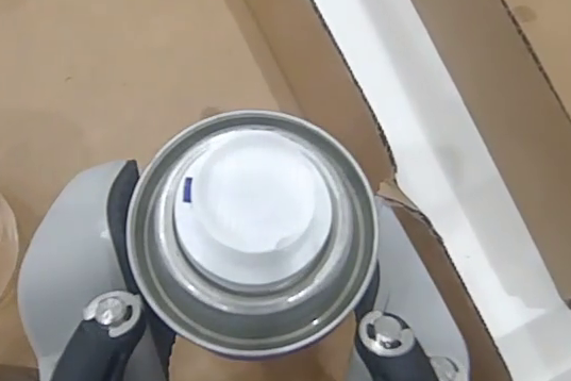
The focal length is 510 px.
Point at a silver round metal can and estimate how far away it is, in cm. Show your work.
Position in the image: (254, 220)
Edges: (128, 234), (376, 234)
Apparent size = 376 - 128 = 248 px
Actual size: about 4.7 cm
Distance from the camera = focal length * actual size / apparent size = 510 * 4.7 / 248 = 9.7 cm
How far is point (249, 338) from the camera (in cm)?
9.3
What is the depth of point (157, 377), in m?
0.10
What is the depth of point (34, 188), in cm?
21.3
